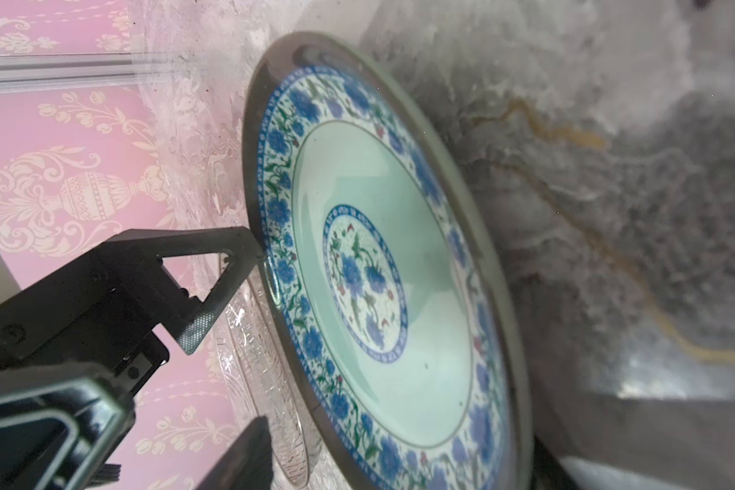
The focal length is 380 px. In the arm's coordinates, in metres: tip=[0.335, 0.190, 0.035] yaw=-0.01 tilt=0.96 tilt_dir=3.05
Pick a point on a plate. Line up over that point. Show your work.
Plate: at (382, 278)
Spot straight below the gripper: (447, 398)
Gap right in the picture ≈ -0.030 m
Gap up in the picture ≈ 0.022 m
Picture right, in the arm's axes = (cos(yaw), sin(yaw)) = (cos(-0.01), sin(-0.01)) = (1.000, -0.010)
Picture up, in the arm's axes = (-sin(yaw), cos(yaw)) = (0.010, 1.000)
Move = gap right × picture right + gap up × picture up = -0.030 × (1.000, -0.010) + 0.022 × (0.010, 1.000) = (-0.030, 0.022) m
Goal = tip + move = (0.335, 0.190) + (-0.030, 0.022) = (0.305, 0.212) m
Length of the move = √((-0.030)² + 0.022²) = 0.037 m
Already lined up (within 0.02 m)? 0.037 ≥ 0.02, so no
